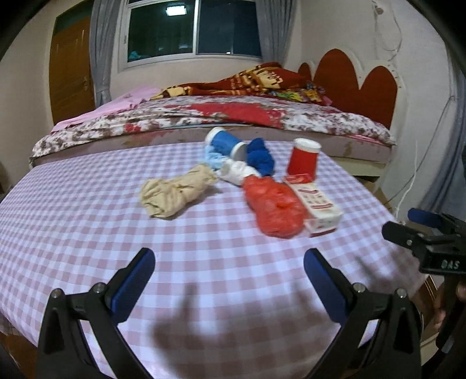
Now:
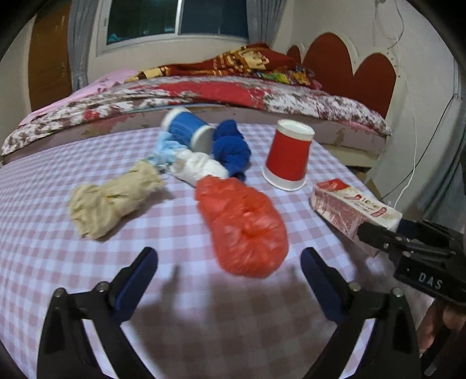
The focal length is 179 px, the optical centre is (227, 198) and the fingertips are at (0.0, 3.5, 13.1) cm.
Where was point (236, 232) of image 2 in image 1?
[273, 204]
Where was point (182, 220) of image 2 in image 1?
[231, 205]
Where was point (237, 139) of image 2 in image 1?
[265, 152]
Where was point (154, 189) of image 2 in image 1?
[211, 184]
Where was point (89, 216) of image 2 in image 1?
[165, 199]
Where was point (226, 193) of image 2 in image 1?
[265, 184]
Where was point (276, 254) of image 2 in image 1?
[298, 218]
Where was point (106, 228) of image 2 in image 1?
[176, 209]
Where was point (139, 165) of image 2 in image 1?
[199, 167]
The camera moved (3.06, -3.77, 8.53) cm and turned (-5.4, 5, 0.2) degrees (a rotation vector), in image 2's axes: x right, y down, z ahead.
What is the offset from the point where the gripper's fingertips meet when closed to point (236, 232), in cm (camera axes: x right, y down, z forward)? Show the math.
Match in image 1: (273, 204)
Lens distortion: small
With the camera's turn undone = (273, 204) rotated by (5.4, -5, -0.2) degrees = (257, 187)
Shift in y = 187 - 232 = -45 px
Pixels from centre = 187 - 198 = -11 px
Depth = (focal length × move down - pixels from centre × move ahead) / shift = (179 × (-3.77) - (-11) × 8.53) / (-45) = (-674.83 - (-93.83)) / (-45) = -581 / (-45) = 12.9 cm
Right of the camera = (x - centre x) × depth / focal length = (236 - 227) × 12.9 / 179 = 0.6 cm
Down from the camera = (y - centre y) × depth / focal length = (232 - 198) × 12.9 / 179 = 2.5 cm
Offset = (right, down, depth) - fingertips = (0.6, 2.5, 12.9) - (0.0, 3.5, 13.1) = (0.6, -1.0, -0.2) cm
Would closing now pinch that exact spot? maybe
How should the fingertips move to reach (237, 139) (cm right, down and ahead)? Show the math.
Match in image 1: (265, 152)
Lens distortion: too large to triangulate
Depth ≈ 24.4 cm
Right of the camera ≈ 1.4 cm
Down from the camera ≈ -8.4 cm
Offset = (right, down, depth) - fingertips = (1.4, -8.4, 24.4) - (0.0, 3.5, 13.1) = (1.4, -11.9, 11.3) cm
Would closing now pinch that exact spot? no
